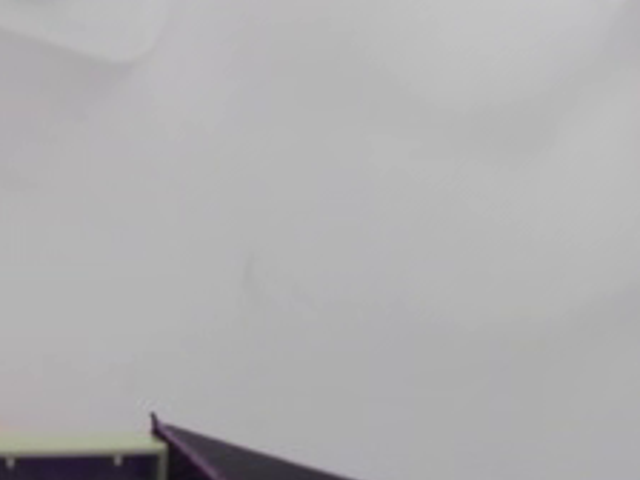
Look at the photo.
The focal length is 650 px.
Q: What is the distance between the camera and the point at (x=541, y=327)? Round it. Spell it out.
A: twenty-nine centimetres
Q: whether the point at (x=98, y=427) is farther from the viewer than the point at (x=481, y=70)
A: no
Q: Which is closest to the camera between the point at (x=238, y=472) and the point at (x=478, y=358)?
A: the point at (x=238, y=472)
